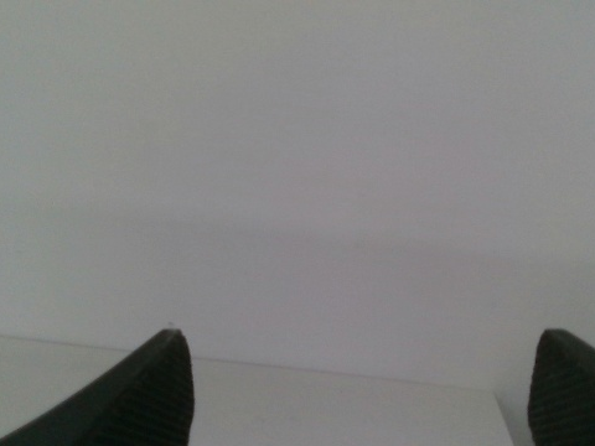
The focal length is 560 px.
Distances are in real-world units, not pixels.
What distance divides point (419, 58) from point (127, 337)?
451 millimetres

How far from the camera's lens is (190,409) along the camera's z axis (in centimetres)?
11.8

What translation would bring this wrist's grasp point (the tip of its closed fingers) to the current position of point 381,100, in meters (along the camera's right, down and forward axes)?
(0.070, -0.153, 0.438)

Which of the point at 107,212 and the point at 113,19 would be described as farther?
the point at 107,212

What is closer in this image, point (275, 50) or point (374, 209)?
point (275, 50)

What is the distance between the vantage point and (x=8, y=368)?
60.1 cm

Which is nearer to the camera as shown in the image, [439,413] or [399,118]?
[399,118]

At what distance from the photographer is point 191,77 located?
56.4 cm

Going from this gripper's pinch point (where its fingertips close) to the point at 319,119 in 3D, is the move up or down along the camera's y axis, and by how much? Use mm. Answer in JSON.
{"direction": "up", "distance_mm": 136}

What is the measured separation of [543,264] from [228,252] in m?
0.35

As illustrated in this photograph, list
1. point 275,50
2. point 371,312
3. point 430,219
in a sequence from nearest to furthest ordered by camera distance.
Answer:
point 275,50 < point 430,219 < point 371,312

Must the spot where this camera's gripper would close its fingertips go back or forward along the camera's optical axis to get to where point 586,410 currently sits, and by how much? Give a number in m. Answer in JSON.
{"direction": "back", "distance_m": 0.025}

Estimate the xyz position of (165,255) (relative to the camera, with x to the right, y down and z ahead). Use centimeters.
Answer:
(-14.6, 3.6, 63.3)

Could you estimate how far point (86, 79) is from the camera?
57.4 centimetres

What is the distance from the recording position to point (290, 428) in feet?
1.85

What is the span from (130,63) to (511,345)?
51.2 cm

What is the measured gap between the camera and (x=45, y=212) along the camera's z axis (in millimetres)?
624

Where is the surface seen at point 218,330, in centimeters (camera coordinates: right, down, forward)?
(-9.1, 12.5, 66.1)

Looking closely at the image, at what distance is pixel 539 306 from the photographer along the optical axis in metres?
0.62

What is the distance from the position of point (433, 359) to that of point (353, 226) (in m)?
0.19

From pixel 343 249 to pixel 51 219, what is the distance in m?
0.32

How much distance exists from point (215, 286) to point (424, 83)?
1.040 ft

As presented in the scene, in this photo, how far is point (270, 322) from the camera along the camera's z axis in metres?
0.65

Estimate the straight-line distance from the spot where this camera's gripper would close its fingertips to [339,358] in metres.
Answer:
0.56

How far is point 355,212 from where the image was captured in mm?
600

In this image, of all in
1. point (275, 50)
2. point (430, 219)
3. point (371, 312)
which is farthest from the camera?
point (371, 312)

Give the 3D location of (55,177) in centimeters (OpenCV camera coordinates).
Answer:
(-25.4, -4.8, 61.1)
